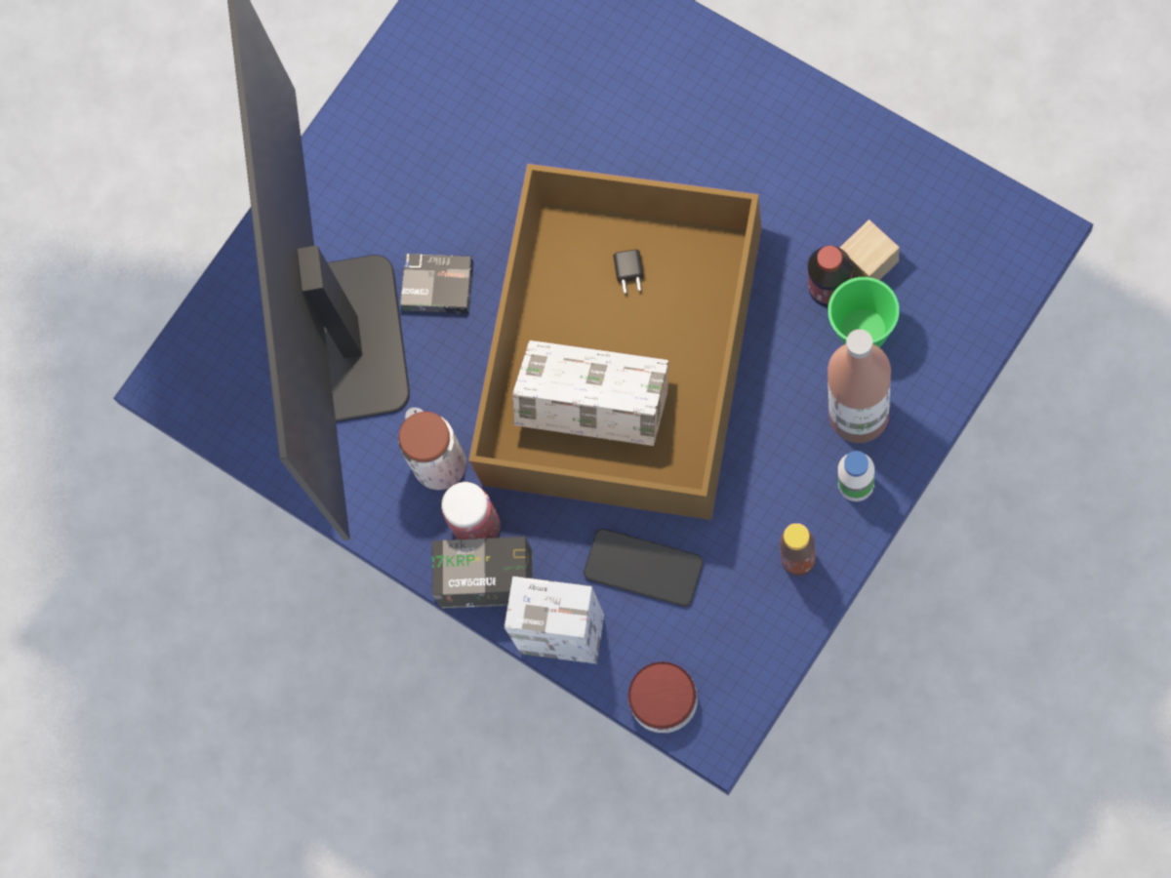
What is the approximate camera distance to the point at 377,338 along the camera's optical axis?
3.424 metres

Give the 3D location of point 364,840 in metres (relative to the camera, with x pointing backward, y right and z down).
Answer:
(-3.888, -0.329, 0.598)

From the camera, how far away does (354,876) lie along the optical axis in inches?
152.55

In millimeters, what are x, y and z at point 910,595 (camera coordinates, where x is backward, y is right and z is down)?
(-3909, 487, 234)

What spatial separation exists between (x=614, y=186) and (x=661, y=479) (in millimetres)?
381

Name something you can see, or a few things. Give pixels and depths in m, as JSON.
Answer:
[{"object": "monitor", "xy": [304, 303], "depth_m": 3.174}]

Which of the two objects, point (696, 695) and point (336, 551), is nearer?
point (696, 695)

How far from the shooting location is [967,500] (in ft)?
12.926

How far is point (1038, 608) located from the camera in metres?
3.885

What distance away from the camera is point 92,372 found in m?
4.136

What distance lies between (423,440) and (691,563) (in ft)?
1.228

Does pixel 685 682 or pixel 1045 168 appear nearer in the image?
pixel 685 682

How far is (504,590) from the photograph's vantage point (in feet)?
10.643

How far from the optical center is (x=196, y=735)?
3957mm

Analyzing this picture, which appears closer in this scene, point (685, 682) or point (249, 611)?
point (685, 682)

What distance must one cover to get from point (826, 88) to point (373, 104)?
609 mm

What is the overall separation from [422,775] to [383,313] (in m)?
0.819

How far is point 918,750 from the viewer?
3.844 metres
